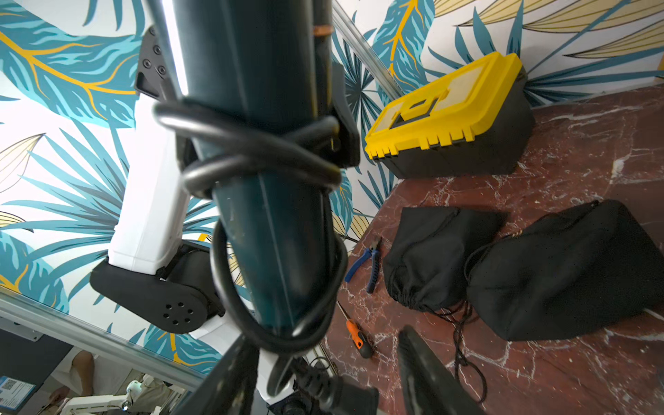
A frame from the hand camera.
Measuring horizontal pixel position from the image's left edge, is the black pouch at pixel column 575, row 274 farther from that edge than the drawstring?
Options: yes | no
yes

If this photo were flipped top-to-bottom, on which side of centre would the drawstring be: left or right?
Options: right | left
right

When painting this scene from back to front, would the drawstring be painted before the black pouch?
Options: no | yes
yes

If the gripper must move away from the black pouch, should it shift left or right in this view?
Options: left | right
left

